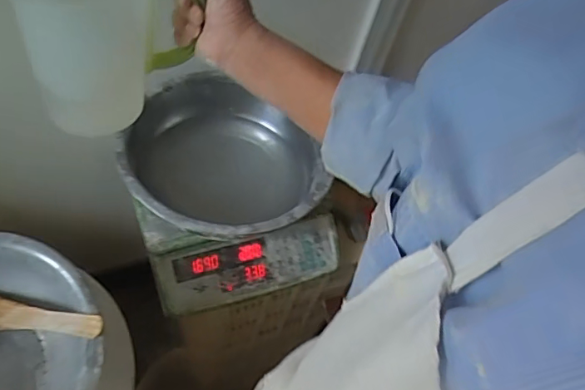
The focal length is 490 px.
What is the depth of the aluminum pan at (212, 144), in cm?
78.9
